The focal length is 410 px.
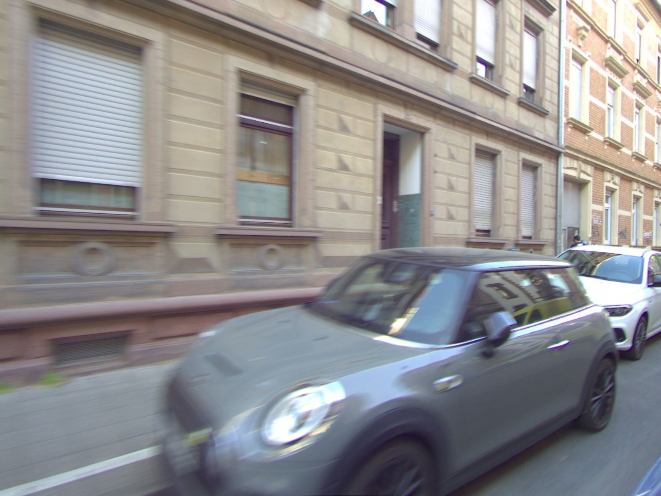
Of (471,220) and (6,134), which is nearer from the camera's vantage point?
(6,134)

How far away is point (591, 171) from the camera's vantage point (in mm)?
12729

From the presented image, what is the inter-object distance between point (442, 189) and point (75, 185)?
6140 millimetres

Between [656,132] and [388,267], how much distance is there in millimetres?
20599

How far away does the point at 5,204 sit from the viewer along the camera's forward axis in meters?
4.02

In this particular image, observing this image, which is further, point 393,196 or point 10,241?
point 393,196

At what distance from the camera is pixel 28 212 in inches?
161

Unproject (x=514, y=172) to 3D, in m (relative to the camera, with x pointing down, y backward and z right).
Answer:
(-1.78, -9.78, 4.50)

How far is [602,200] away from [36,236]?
15199 mm

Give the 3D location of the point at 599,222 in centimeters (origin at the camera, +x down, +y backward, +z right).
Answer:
(-81, -1327, 899)

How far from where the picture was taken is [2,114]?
13.1 feet

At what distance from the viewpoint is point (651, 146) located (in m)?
16.7

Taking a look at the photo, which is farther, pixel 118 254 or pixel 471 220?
pixel 471 220

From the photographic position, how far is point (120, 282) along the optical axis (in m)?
4.58

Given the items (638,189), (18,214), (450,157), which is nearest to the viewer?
(18,214)

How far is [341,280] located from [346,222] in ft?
11.0

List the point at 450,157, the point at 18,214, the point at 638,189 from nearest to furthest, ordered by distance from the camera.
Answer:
the point at 18,214 → the point at 450,157 → the point at 638,189

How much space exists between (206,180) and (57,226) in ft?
5.37

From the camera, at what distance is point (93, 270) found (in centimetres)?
445

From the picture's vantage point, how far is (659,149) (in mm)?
18279

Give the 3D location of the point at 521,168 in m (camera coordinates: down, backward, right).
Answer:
(-1.91, -9.97, 4.77)

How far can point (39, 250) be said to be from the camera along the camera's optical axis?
4189 mm

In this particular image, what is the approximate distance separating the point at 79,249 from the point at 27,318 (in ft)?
2.49
